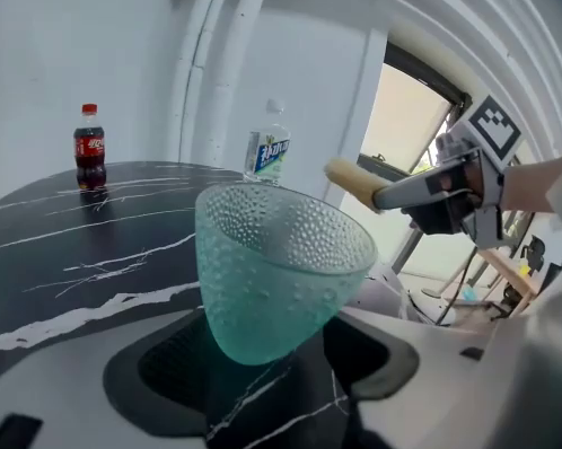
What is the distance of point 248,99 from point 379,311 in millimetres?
873

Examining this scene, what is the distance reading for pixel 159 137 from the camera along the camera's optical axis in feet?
1.900

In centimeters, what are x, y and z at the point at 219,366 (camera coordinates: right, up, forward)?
(-3.6, -8.9, 8.3)

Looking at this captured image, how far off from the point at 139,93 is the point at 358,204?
1.442 m

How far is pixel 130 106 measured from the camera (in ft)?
1.652

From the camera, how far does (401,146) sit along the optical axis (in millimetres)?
1210

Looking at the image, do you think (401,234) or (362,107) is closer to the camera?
(362,107)

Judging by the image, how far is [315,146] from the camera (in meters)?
0.796

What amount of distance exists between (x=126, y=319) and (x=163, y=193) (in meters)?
0.257

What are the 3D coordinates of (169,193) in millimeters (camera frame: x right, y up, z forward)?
(-212, 61, 283)

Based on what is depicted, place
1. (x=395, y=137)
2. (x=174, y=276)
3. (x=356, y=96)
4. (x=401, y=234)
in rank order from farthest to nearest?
(x=401, y=234)
(x=395, y=137)
(x=356, y=96)
(x=174, y=276)

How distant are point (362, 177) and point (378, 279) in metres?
0.141

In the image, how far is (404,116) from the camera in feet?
3.536

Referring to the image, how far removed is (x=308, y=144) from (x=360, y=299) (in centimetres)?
77.8

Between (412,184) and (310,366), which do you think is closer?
(310,366)

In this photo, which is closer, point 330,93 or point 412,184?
point 412,184

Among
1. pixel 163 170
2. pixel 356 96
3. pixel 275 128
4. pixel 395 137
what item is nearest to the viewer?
pixel 275 128

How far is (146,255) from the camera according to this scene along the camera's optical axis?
140 millimetres

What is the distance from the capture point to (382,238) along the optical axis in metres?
1.323

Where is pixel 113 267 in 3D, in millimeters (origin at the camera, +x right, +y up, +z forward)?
(-154, -41, 111)

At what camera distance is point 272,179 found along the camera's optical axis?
302 millimetres

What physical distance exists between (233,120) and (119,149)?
558mm

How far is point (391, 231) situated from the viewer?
1300 mm
